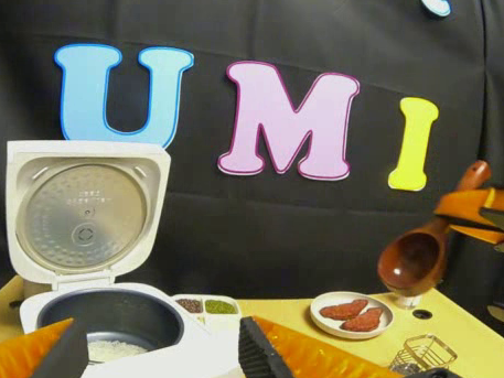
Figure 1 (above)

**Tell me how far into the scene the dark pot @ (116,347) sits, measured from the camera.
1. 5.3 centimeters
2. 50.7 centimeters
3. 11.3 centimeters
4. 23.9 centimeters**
2

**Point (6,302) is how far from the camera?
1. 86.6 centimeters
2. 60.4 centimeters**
2

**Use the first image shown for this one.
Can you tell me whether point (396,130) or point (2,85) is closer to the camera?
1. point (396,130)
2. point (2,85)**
2

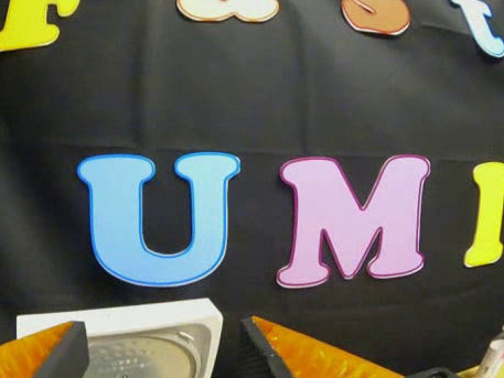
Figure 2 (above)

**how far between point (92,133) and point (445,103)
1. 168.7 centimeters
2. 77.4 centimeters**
2

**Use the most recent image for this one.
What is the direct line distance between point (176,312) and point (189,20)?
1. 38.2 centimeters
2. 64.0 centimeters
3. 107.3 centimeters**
2

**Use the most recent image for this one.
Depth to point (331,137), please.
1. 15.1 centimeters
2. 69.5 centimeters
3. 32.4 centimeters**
2

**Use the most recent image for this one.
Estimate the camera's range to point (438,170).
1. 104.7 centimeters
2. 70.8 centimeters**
2

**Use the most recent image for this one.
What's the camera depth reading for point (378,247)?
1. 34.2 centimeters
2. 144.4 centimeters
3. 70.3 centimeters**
3

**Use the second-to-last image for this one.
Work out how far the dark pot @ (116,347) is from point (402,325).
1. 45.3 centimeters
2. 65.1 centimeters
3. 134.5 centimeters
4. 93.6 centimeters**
2

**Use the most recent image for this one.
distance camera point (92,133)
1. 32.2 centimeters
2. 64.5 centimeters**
2

